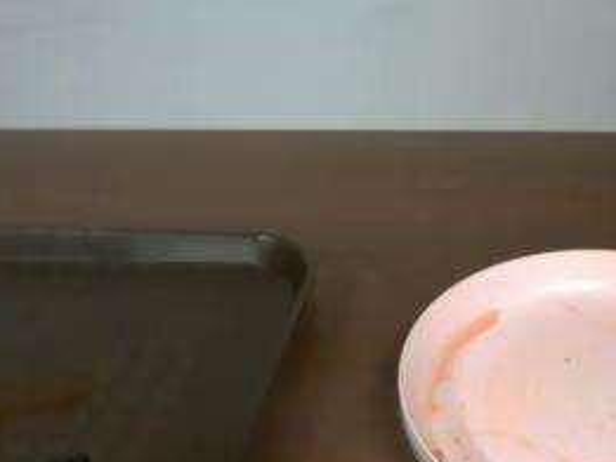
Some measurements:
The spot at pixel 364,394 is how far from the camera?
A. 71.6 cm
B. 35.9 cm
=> B
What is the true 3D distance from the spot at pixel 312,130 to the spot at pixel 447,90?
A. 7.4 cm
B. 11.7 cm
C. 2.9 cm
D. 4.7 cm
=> B
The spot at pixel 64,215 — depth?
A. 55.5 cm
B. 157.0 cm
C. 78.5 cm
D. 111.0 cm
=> A
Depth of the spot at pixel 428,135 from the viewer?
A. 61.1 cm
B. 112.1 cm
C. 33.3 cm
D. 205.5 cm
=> A
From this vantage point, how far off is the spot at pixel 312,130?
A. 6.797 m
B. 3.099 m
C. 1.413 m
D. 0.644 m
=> D
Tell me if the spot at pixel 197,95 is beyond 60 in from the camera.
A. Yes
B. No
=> B
